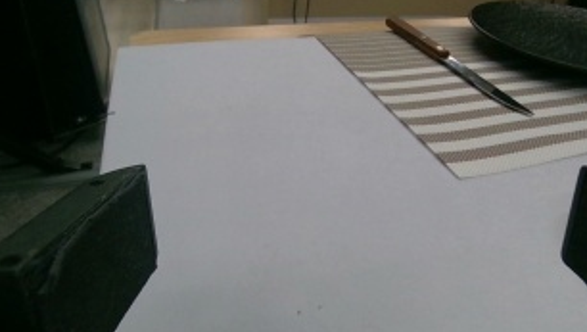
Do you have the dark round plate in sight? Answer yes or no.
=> yes
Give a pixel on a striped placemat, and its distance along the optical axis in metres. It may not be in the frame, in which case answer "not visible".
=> (x=522, y=119), 0.303m
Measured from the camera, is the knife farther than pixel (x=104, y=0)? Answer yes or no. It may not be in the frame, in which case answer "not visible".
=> no
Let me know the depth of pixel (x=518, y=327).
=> ~0.164m
